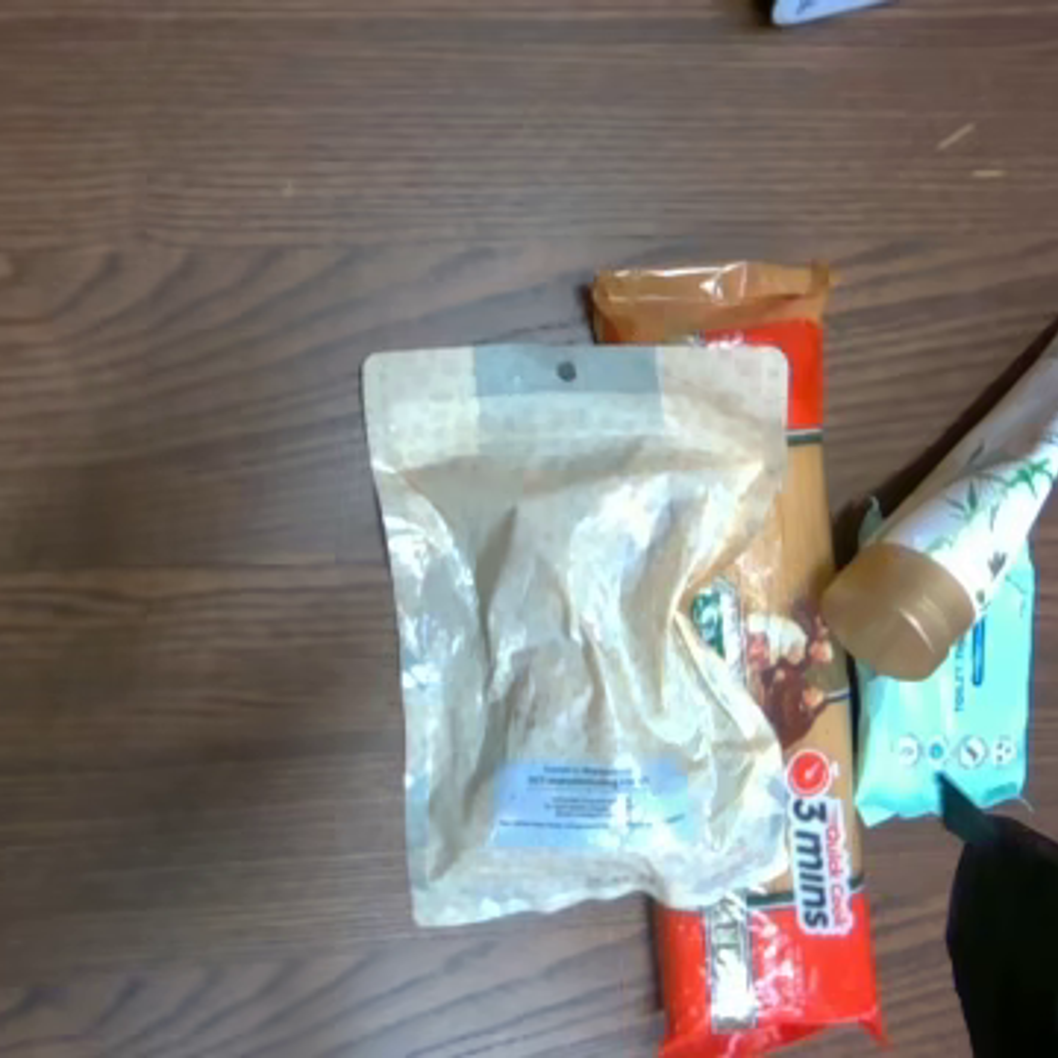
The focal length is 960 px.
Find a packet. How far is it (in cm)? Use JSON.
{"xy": [577, 465], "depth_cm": 35.5}
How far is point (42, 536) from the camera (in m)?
0.368
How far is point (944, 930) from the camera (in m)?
0.088
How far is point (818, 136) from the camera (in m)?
0.400
